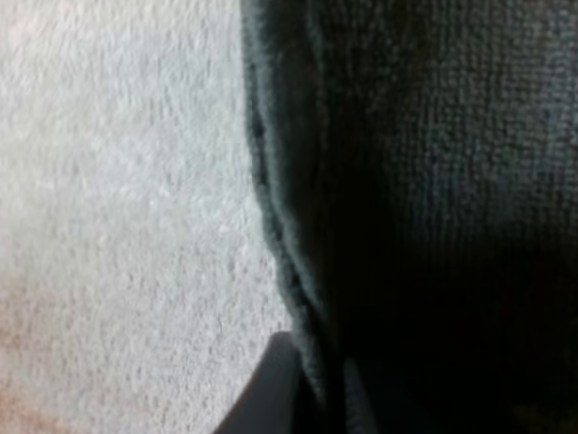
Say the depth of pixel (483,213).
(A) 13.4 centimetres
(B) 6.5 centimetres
A

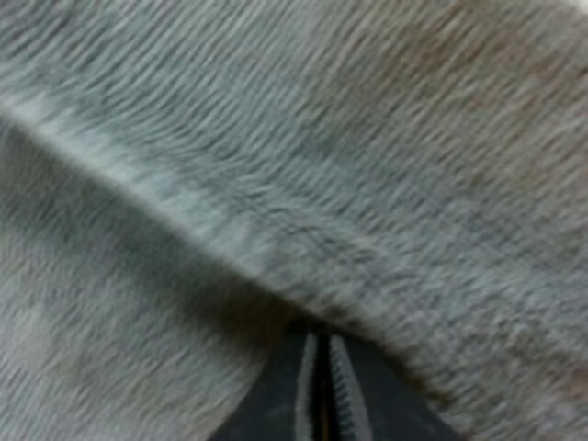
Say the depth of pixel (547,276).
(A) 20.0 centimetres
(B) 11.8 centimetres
B

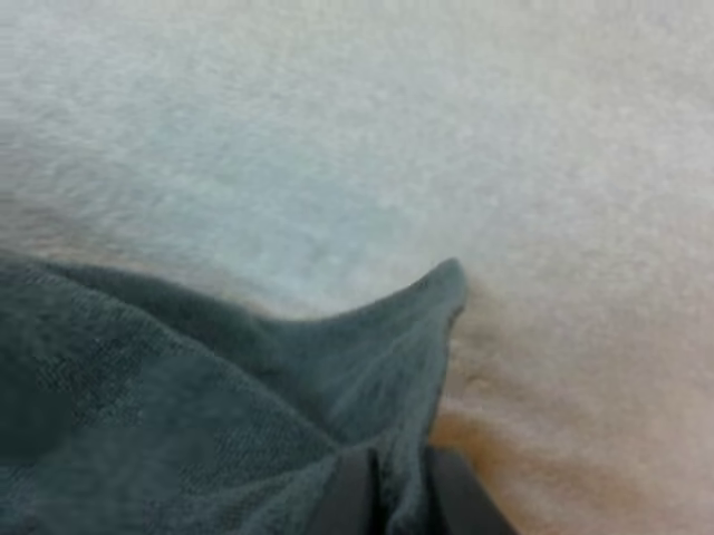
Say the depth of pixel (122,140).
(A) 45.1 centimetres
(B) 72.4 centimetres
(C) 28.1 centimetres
A

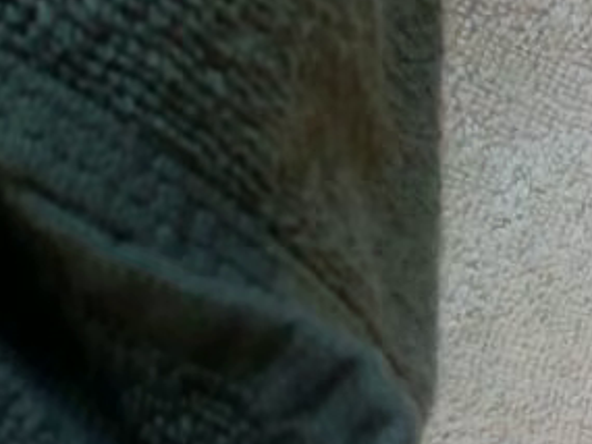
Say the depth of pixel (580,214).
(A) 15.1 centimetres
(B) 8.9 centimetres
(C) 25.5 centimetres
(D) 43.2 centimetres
C

